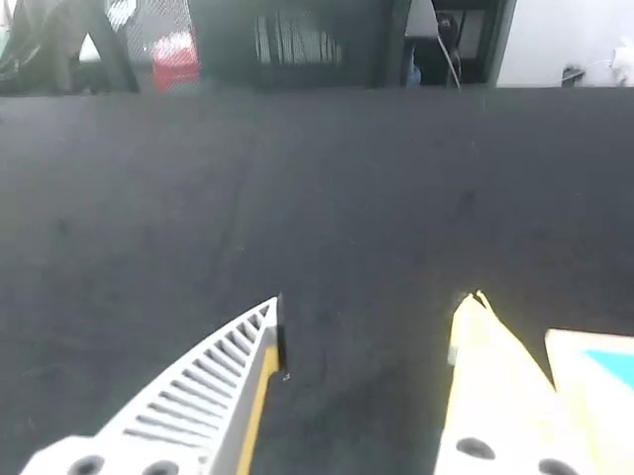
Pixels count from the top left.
> Let me know the depth of the point at (197,115). In inches, please.
16.3in
> How much greater is the camera distance to the point at (109,186) than to the point at (355,339) in inches?
4.3in
> The point at (488,336) or the point at (575,42): which one is farther away from the camera?
the point at (575,42)
> Give me the depth of the point at (316,357). In inches, please.
9.1in
> What's the distance from my viewpoint to the point at (215,271) in inches?
10.9in
